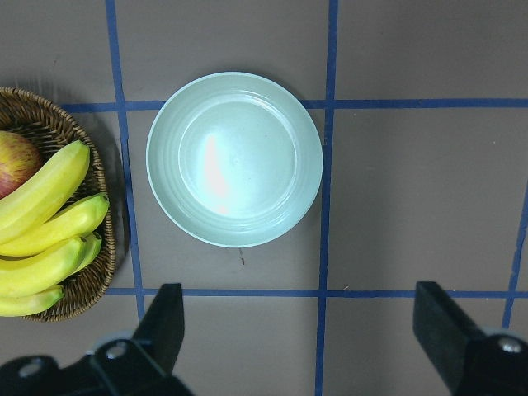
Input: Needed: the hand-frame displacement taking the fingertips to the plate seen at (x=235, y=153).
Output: Left: 5.9 centimetres, then up: 2.9 centimetres, then forward: 29.9 centimetres.
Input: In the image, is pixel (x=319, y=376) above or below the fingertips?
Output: Below.
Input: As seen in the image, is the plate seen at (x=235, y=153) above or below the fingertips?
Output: Above.
